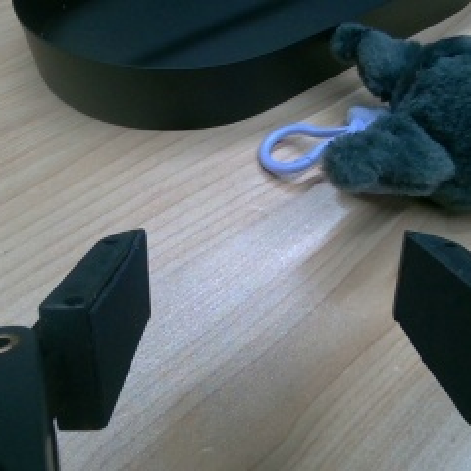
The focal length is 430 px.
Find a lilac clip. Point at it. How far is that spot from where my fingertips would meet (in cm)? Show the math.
Where the fingertips would meet: pixel (272, 260), depth ≈ 11.2 cm
Lilac clip: pixel (311, 130), depth ≈ 17.7 cm
Forward = object depth - fingertip depth = 17.7 - 11.2 = 6.5 cm
Right of the fingertips ≈ 2.2 cm
Down from the fingertips ≈ -5.0 cm
Distance = √(forward² + right² + down²) = √(6.5² + 2.2² + (-5.0)²) = 8.5 cm
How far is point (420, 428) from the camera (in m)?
0.118
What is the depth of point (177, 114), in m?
0.183
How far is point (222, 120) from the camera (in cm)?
18.9
